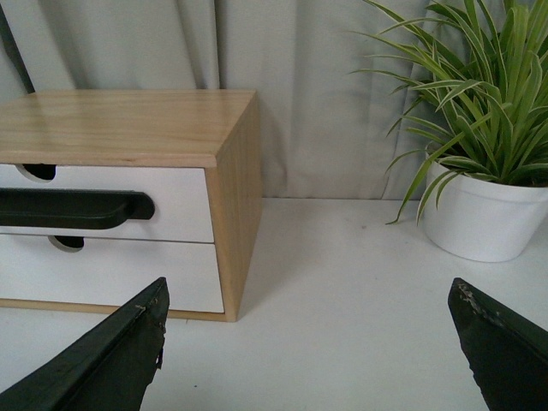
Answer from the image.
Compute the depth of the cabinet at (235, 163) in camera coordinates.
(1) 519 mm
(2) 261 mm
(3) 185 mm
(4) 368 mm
4
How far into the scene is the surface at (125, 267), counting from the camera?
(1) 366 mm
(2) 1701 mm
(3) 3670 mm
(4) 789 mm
1
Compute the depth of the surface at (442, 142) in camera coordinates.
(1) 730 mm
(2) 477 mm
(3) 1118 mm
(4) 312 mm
2
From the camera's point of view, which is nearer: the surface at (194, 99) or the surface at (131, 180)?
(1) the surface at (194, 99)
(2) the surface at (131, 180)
2
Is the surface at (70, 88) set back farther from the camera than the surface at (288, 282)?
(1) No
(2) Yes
2
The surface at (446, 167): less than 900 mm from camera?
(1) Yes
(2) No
1
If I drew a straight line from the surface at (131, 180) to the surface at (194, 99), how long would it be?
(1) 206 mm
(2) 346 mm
1
